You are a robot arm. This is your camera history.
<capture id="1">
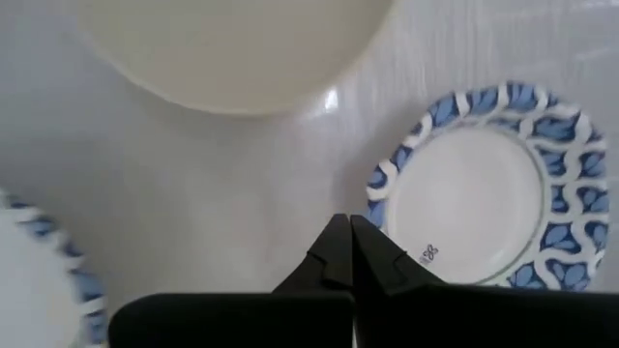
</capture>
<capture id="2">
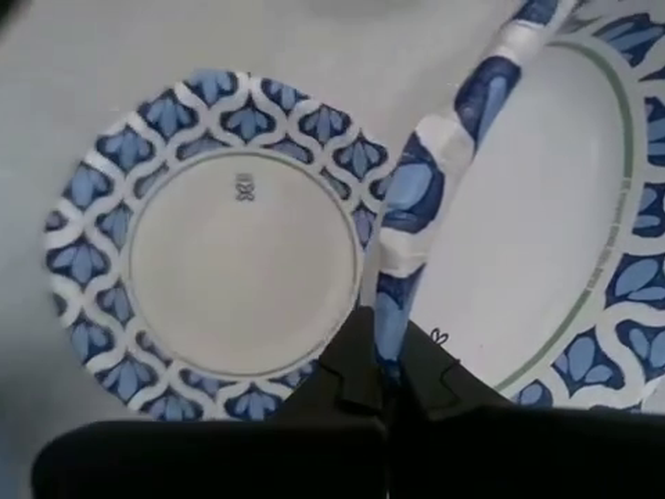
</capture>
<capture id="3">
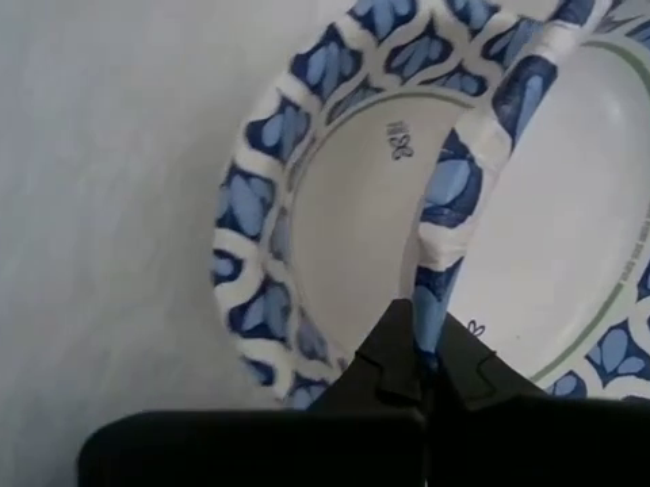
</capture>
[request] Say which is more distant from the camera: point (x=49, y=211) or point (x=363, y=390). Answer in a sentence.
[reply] The farther one is point (x=49, y=211).
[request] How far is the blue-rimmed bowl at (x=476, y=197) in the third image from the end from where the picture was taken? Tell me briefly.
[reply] Close to 9.4 in.
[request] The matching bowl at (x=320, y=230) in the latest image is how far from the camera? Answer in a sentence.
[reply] I'd estimate 6.1 in.
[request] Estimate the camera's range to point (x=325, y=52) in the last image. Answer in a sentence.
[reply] That's 4.8 in.
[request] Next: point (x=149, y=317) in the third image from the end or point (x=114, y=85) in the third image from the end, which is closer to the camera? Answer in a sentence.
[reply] It's point (x=149, y=317) in the third image from the end.
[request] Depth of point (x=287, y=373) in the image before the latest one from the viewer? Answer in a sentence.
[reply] The camera is 9.1 in from point (x=287, y=373) in the image before the latest one.
